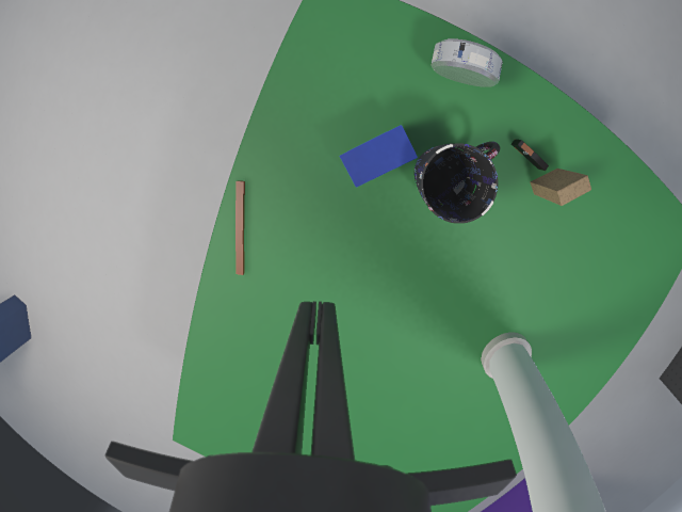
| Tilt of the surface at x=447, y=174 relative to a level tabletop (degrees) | 0° |
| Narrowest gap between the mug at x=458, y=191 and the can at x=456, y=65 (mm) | 71 millimetres |
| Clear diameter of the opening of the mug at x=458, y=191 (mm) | 81 millimetres |
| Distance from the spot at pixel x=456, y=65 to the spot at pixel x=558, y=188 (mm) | 193 millimetres |
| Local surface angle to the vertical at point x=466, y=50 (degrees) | 73° |
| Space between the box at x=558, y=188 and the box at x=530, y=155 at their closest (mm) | 12 millimetres |
